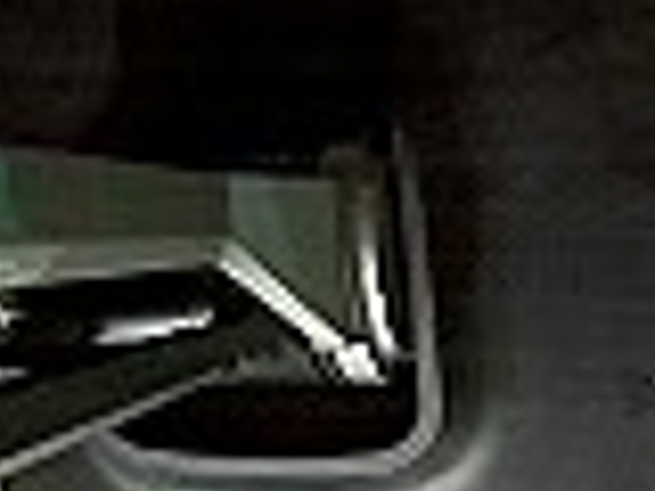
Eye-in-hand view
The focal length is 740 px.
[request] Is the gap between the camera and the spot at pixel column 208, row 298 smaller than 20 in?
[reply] Yes
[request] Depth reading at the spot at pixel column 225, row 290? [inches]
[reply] The distance from the camera to the spot at pixel column 225, row 290 comes out to 12.0 in.
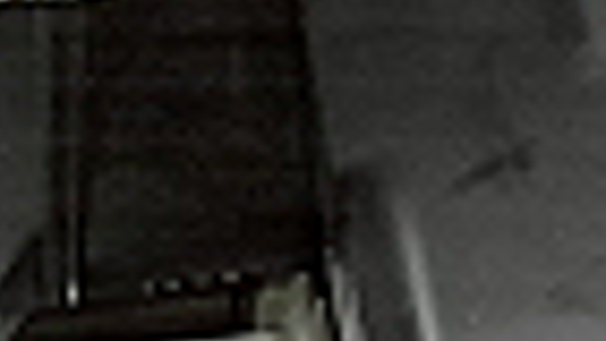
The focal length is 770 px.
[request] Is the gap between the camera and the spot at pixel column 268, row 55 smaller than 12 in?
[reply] No
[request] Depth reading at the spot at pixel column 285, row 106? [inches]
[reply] The distance from the camera to the spot at pixel column 285, row 106 comes out to 18.4 in.
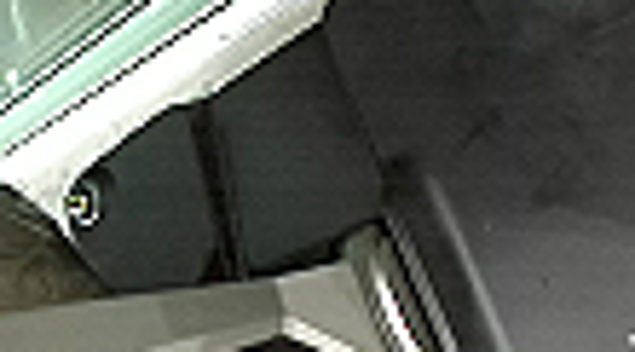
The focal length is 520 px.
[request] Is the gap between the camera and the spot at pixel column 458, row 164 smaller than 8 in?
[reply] No
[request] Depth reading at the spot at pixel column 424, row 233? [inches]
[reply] The distance from the camera to the spot at pixel column 424, row 233 comes out to 17.1 in.
